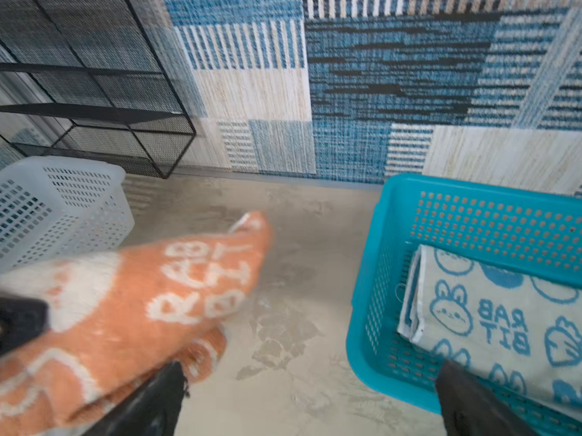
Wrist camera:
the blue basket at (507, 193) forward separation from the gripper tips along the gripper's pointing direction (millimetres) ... 252
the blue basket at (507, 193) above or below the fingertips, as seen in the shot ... above
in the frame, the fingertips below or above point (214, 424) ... above
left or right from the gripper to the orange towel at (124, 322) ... left
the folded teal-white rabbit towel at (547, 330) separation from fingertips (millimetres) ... 347
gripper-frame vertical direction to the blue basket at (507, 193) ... down
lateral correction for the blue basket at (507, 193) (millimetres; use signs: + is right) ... 253
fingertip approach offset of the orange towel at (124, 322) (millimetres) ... 45
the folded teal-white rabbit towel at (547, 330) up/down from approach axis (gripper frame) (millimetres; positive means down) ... 145
